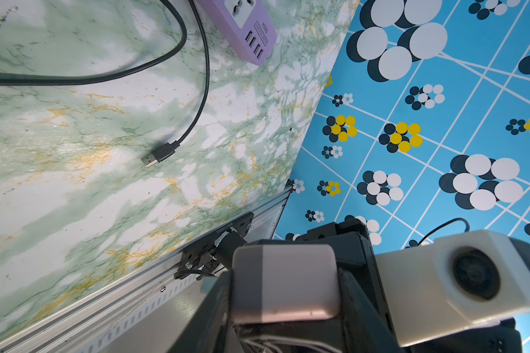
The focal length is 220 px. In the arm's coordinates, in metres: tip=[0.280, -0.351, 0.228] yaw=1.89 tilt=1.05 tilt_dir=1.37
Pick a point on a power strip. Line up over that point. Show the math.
Power strip: pixel (239, 14)
Going straight down, the gripper lands at: (53, 102)
Error right in the picture ≈ 0.168 m
Error up in the picture ≈ 0.011 m
Picture right, in the arm's axes = (cos(yaw), sin(yaw)) = (cos(1.89), sin(1.89)) = (-0.314, 0.949)
Picture up, in the arm's axes = (-sin(yaw), cos(yaw)) = (-0.949, -0.314)
Move = error right × picture right + error up × picture up = 0.168 × (-0.314, 0.949) + 0.011 × (-0.949, -0.314) = (-0.063, 0.156) m
New position = tip + move = (0.280, -0.351) + (-0.063, 0.156) = (0.217, -0.195) m
Length of the move = √((-0.063)² + 0.156²) = 0.168 m
Already lined up (within 0.02 m)? 0.168 ≥ 0.02, so no
